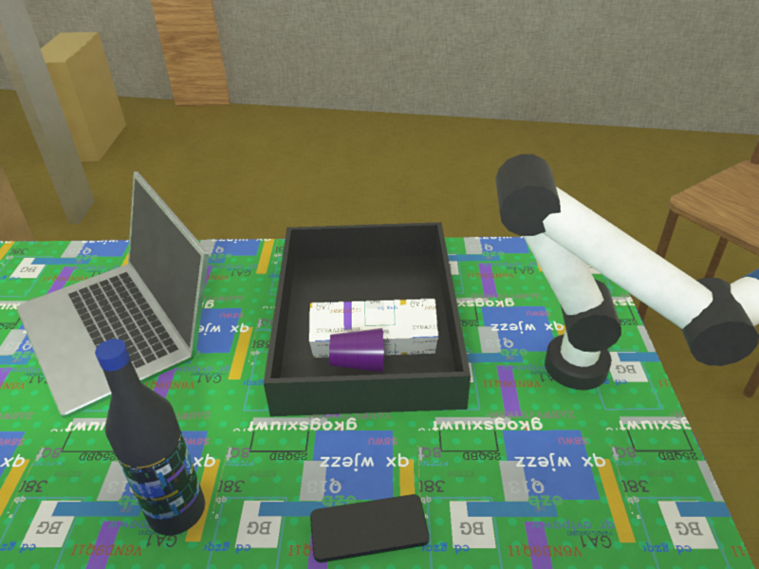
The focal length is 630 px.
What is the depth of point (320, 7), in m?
3.072
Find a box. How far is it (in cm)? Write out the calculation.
Location: (395, 317)
Opposite edges: (309, 330), (436, 326)
Span in the image = √((436 - 309)² + (330 - 326)²) = 127 px
Real span ≈ 20.2 cm
Depth = focal length · real span / span in the image = 630 · 20.2 / 127 = 100.2 cm
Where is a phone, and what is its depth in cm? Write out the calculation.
Location: (368, 528)
Opposite edges: (312, 536), (424, 518)
Span in the image = √((424 - 312)² + (536 - 518)²) = 113 px
Real span ≈ 14.5 cm
Depth = focal length · real span / span in the image = 630 · 14.5 / 113 = 80.8 cm
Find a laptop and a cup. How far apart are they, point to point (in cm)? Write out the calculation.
Laptop: at (123, 308), depth ≈ 113.4 cm
Cup: at (358, 350), depth ≈ 92.7 cm
Difference across the image ≈ 43.3 cm
Depth difference = 113.4 - 92.7 = 20.7 cm
Distance = √(difference across the image² + depth difference²) = √(43.3² + 20.7²) = 48.0 cm
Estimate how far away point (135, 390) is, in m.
0.675
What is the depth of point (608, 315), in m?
0.891
